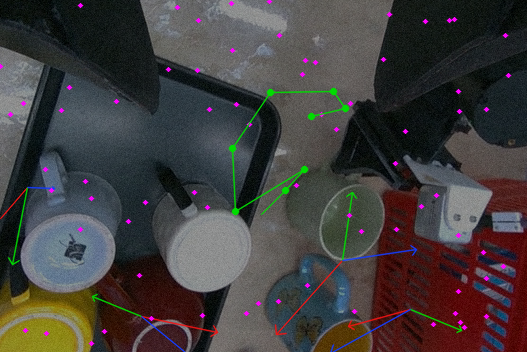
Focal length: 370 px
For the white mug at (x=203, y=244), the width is 3.2 in.
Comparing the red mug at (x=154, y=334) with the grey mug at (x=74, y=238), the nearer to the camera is the grey mug.
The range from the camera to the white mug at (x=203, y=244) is 13.5 in.
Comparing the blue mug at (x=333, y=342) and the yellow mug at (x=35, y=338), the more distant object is the blue mug.
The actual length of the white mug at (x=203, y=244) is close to 4.5 in.
